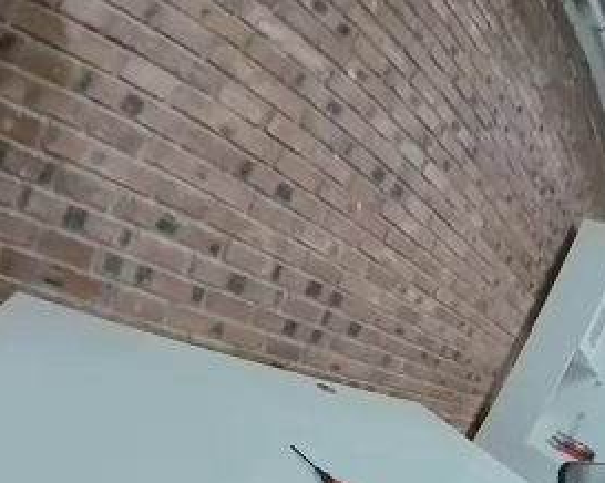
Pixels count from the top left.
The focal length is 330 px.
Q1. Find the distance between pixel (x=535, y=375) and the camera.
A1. 119.8 cm

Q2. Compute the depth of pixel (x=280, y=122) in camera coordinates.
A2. 81.7 cm

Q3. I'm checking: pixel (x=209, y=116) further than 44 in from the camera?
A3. no

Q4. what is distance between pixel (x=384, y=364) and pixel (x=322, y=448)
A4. 57.8 cm

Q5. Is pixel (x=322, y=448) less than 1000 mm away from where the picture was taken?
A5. yes

